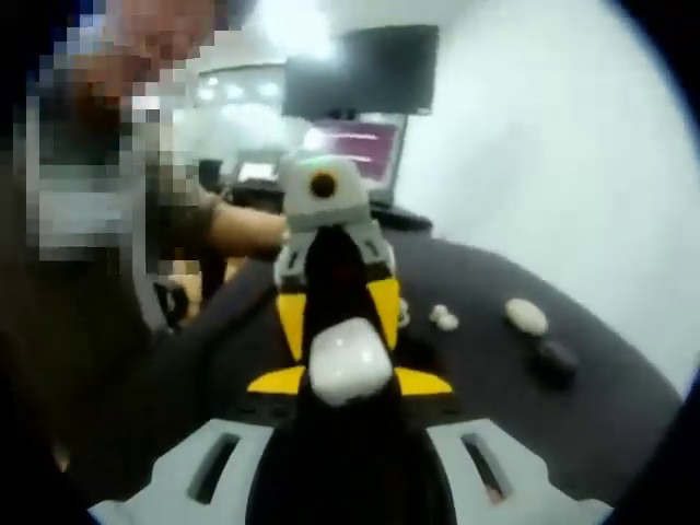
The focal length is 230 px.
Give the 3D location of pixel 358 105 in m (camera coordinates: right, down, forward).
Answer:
(0.028, -0.520, 0.638)

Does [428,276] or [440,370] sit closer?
[440,370]

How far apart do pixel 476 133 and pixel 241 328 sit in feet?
3.79

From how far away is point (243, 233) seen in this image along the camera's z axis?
0.32 metres

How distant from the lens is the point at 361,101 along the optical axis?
0.63 m

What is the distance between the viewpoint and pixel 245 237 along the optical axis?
0.32 meters

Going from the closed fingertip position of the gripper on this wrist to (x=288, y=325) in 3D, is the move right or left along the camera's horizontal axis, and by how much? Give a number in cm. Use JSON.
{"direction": "left", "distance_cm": 5.0}

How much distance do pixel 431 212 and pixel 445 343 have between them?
1.28 m

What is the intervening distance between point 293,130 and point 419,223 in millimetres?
1757

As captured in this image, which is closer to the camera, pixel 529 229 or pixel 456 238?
pixel 529 229

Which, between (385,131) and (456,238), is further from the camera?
(456,238)

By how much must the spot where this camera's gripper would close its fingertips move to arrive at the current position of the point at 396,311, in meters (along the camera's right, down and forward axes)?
(0.018, -0.025, 0.015)

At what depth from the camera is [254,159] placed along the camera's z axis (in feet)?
7.14

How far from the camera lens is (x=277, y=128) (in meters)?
2.11

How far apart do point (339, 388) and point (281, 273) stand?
0.344 feet

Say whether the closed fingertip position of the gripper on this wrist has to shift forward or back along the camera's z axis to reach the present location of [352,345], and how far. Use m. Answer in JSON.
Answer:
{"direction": "back", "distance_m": 0.022}

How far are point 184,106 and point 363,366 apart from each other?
133.98 inches

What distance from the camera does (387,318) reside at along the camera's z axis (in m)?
0.14

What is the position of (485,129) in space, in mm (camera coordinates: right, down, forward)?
(597, -589, 770)

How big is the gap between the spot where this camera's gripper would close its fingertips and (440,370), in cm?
6.2

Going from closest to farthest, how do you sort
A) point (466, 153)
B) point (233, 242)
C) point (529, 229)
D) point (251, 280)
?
point (251, 280) < point (233, 242) < point (529, 229) < point (466, 153)

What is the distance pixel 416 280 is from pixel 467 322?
109 millimetres

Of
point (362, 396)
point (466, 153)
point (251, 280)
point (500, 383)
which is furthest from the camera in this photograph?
point (466, 153)

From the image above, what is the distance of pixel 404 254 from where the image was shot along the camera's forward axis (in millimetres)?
452

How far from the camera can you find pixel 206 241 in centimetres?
31.2

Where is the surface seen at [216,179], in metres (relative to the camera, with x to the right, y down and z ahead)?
(-1.148, -0.715, 1.666)

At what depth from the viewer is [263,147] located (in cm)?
215.1
